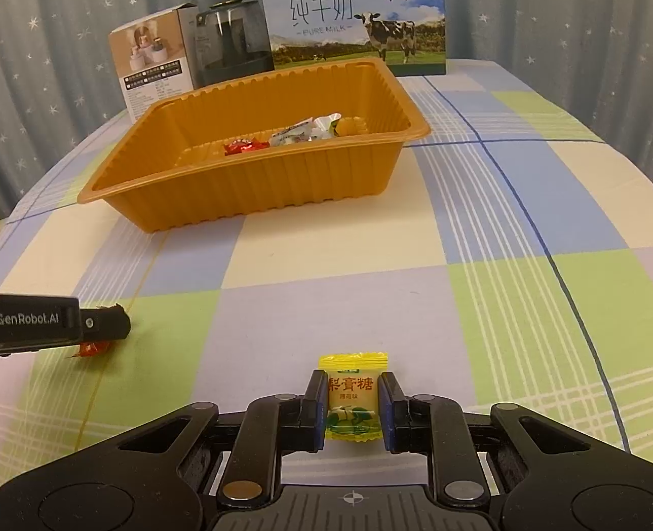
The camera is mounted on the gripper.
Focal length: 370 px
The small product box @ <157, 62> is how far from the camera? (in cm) 52.4
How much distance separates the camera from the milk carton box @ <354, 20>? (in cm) 49.1
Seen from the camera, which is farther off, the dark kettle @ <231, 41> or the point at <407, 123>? dark kettle @ <231, 41>
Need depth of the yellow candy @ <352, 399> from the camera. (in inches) 5.1
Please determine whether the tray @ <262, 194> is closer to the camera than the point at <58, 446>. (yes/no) No
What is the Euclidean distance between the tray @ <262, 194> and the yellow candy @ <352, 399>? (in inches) 7.6
